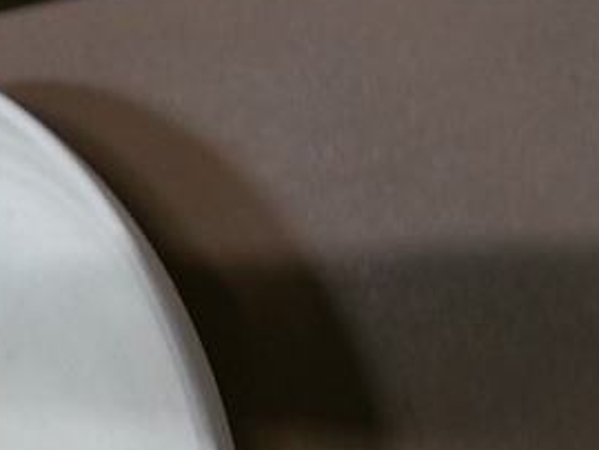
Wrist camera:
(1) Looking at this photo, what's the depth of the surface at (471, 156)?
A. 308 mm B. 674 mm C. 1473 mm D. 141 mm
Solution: D
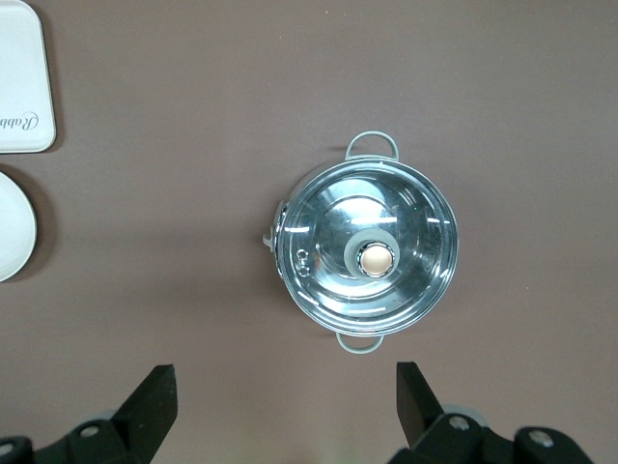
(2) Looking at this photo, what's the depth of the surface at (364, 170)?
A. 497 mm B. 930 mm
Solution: A
